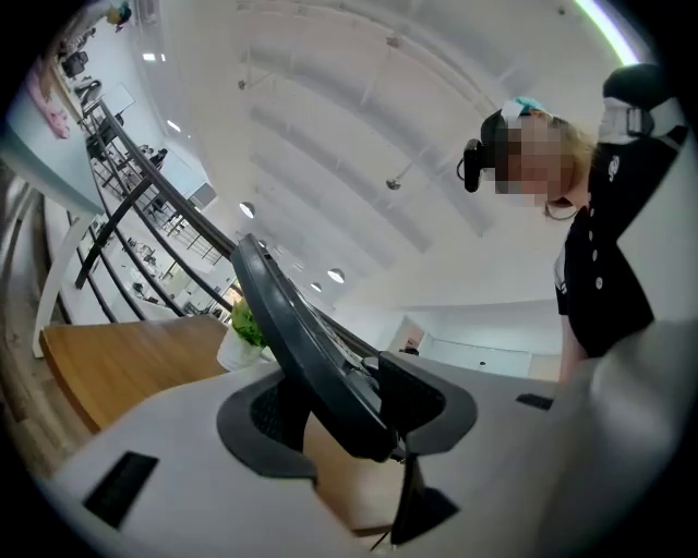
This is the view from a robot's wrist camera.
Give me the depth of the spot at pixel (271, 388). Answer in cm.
The depth is 7 centimeters.
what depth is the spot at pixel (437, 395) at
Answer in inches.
2 inches from the camera.
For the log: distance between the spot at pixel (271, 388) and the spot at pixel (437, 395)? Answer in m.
approx 0.08 meters
